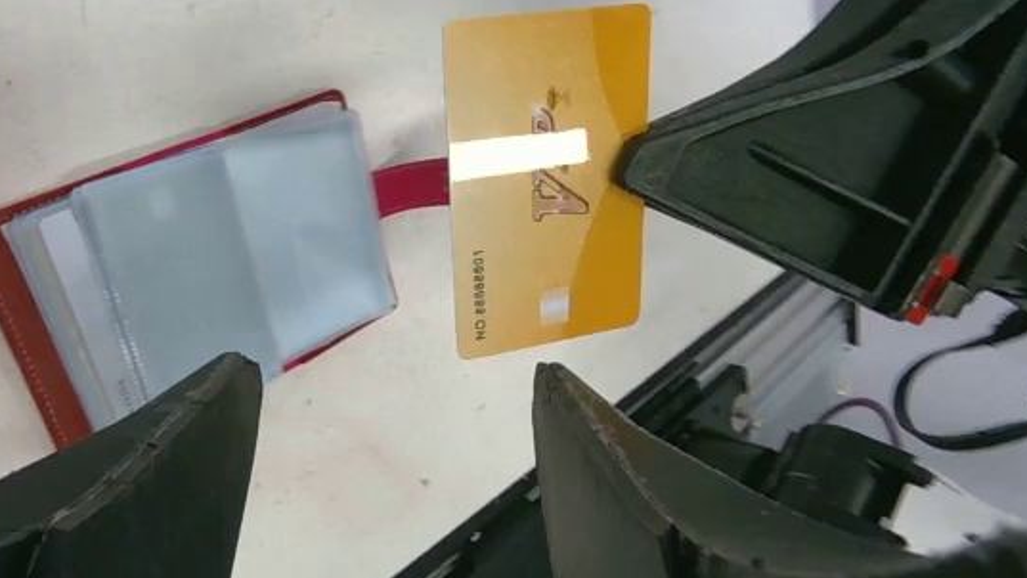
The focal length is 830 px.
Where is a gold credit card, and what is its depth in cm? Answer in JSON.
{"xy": [546, 69], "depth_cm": 19.7}
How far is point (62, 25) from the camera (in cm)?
27.6
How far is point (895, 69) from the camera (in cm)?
20.6
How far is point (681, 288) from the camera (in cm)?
56.2
